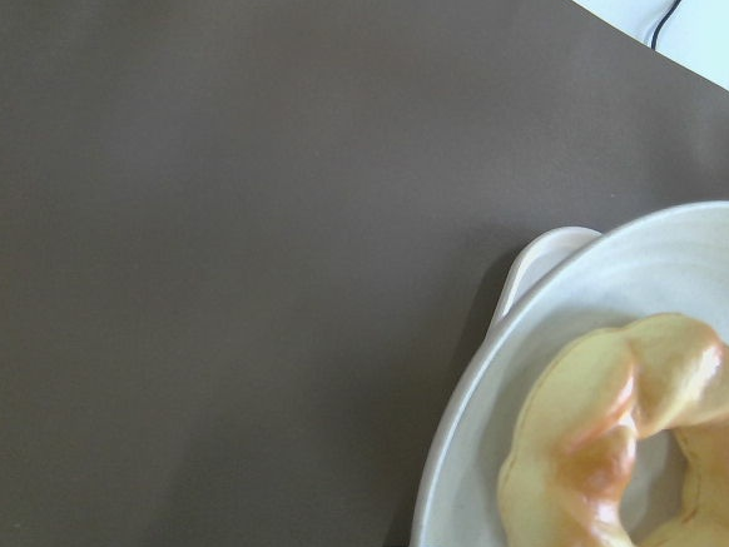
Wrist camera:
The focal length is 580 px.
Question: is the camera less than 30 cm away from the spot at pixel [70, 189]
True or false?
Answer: true

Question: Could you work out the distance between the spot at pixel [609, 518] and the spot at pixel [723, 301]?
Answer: approximately 9 cm

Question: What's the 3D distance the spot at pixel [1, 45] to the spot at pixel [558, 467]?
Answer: approximately 21 cm

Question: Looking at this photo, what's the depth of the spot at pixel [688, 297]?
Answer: approximately 20 cm

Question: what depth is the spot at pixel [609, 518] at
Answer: approximately 16 cm

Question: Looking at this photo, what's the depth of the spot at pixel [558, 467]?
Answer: approximately 16 cm

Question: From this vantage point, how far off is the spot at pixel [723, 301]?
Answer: approximately 20 cm

